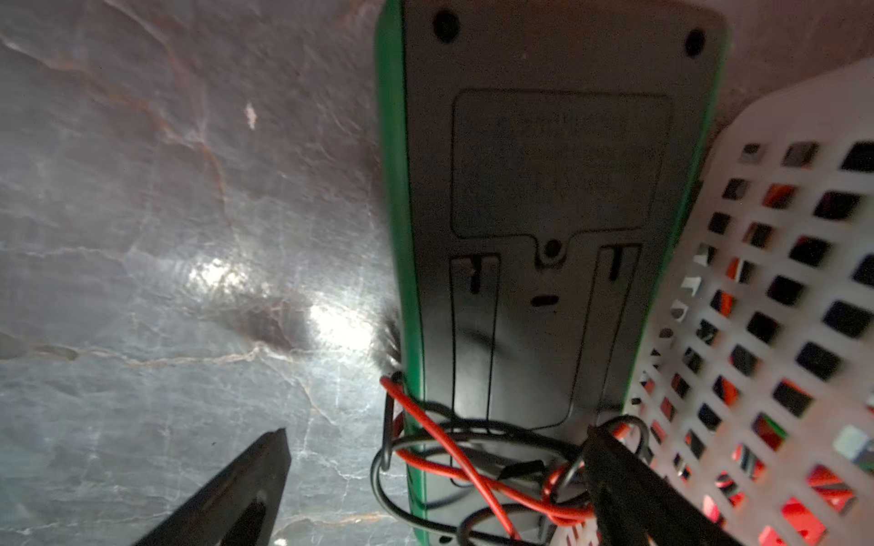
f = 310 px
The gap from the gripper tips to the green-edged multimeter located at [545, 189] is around 8 centimetres.
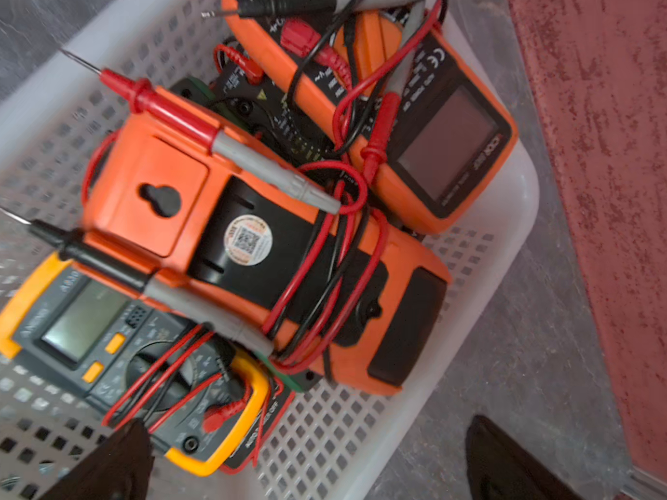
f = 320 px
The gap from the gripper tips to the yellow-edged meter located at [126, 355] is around 13 centimetres.
